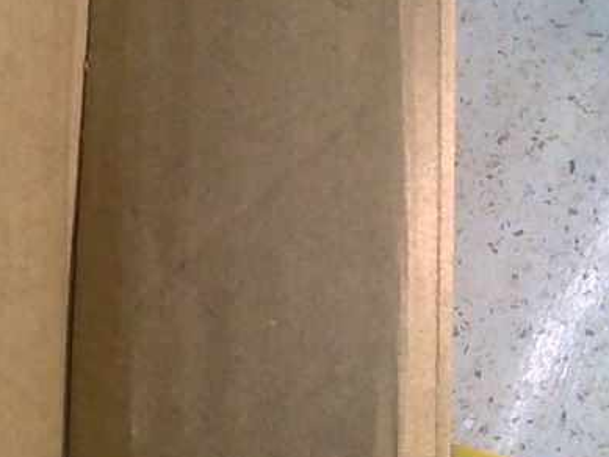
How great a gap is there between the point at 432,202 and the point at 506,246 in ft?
0.57

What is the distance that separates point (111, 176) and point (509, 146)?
7.96 inches

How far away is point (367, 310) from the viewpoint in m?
0.08

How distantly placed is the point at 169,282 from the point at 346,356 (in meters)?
0.02

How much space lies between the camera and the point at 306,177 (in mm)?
79

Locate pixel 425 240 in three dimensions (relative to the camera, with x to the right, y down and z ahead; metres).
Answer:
(0.015, 0.002, 0.079)

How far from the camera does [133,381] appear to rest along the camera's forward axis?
7.4cm

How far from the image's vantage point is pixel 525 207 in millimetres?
246

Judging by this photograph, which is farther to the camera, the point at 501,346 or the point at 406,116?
the point at 501,346

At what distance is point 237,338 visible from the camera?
7.5cm

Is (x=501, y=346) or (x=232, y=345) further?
(x=501, y=346)

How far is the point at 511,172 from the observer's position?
247mm

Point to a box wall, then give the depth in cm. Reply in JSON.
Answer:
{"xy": [248, 273], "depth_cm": 7.7}

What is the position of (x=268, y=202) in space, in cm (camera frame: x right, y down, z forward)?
(-0.5, -0.3, 7.8)

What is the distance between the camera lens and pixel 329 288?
7.7 cm

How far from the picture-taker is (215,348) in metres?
0.07

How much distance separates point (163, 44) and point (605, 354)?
0.22m
